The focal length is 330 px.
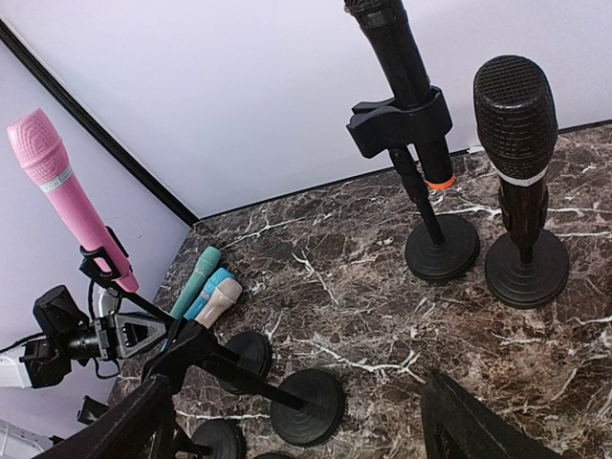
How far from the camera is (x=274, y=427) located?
0.385 meters

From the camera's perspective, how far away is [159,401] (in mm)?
84

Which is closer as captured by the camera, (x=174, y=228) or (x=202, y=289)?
(x=202, y=289)

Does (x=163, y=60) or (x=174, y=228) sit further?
(x=174, y=228)

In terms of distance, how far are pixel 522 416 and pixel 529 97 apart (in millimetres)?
308

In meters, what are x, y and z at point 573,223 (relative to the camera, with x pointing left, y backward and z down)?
(-0.360, -0.322, -0.009)

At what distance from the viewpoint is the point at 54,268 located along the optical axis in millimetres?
669

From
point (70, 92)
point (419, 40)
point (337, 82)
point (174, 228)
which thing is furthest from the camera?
point (174, 228)

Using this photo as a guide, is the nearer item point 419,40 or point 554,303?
point 554,303

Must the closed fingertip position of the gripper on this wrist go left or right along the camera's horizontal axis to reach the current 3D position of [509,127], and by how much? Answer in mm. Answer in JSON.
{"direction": "right", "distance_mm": 93}

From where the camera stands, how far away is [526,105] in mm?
107

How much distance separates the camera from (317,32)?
0.460m

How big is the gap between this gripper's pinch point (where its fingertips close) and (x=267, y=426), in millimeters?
386

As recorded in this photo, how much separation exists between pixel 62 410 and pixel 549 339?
0.984 m

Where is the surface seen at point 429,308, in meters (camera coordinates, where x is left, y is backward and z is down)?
(-0.170, -0.389, 0.100)

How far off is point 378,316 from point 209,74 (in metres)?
0.533

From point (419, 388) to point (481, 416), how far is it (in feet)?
1.033

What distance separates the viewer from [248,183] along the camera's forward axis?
2.667 ft

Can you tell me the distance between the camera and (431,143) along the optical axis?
0.293 metres

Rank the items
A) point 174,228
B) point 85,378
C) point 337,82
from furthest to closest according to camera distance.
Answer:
point 174,228 > point 85,378 > point 337,82

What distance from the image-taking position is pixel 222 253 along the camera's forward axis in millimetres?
768

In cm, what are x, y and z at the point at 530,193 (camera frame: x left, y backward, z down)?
(-14.9, -17.2, -2.3)

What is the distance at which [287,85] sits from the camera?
22.11 inches

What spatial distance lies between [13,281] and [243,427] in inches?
25.31

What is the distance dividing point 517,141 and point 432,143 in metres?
0.179

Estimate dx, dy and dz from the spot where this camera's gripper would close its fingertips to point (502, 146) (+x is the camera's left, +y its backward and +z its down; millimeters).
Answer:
(-98, -39, -92)

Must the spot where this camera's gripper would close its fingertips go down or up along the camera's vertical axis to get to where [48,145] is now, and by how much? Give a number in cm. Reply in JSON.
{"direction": "up", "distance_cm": 12.4}
